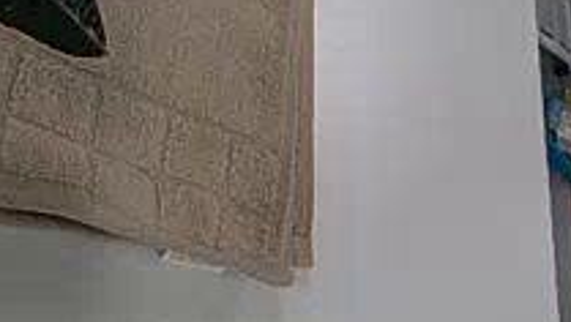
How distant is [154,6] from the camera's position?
25.9 cm

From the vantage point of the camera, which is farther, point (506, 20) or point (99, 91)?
point (506, 20)

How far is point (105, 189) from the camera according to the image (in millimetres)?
207

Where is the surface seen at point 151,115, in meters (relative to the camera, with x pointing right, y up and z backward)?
(-0.052, 0.017, -0.241)

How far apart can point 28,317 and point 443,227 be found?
0.736ft

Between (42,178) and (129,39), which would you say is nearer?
(42,178)

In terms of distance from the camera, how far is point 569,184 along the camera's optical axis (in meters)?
2.070

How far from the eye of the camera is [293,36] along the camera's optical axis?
300 mm

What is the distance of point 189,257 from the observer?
0.738 feet

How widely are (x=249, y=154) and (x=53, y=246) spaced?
0.291 ft

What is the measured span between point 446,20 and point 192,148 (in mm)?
227

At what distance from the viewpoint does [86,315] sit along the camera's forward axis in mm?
214

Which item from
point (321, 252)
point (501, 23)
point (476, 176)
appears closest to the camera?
point (321, 252)

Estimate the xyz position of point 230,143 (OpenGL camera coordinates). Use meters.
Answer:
(-0.023, 0.007, -0.259)

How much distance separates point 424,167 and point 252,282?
139mm

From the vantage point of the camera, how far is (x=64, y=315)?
0.687 feet

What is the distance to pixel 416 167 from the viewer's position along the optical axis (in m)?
0.339

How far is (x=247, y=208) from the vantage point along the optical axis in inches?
10.01

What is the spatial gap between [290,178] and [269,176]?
0.011 meters

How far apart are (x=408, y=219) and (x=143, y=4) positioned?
173 millimetres

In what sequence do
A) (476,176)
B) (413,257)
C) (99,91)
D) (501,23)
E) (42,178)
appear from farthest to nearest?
(501,23)
(476,176)
(413,257)
(99,91)
(42,178)

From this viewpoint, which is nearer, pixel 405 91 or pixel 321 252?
pixel 321 252

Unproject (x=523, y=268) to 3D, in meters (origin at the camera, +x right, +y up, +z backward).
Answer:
(0.157, -0.071, -0.374)
